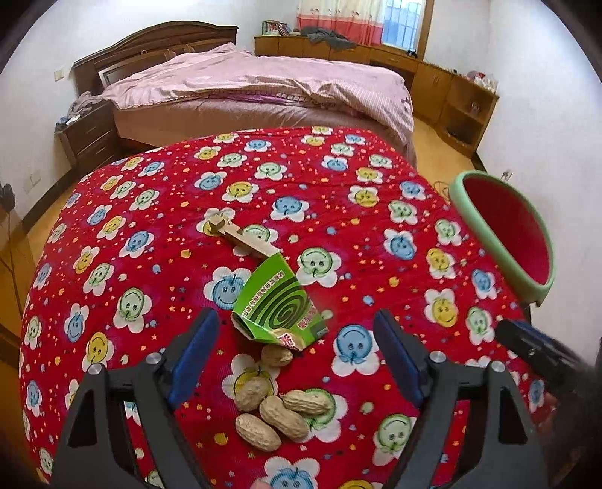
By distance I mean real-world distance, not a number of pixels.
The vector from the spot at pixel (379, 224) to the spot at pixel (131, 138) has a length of 1713 mm.
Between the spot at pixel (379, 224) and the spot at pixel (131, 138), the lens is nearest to the spot at pixel (379, 224).
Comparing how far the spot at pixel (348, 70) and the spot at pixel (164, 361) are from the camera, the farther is the spot at pixel (348, 70).
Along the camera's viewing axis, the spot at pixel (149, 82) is 1074 mm out.
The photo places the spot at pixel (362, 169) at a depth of 287 mm.
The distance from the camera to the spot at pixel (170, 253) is 183 mm.
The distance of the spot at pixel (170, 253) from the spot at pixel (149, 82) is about 1771 mm.
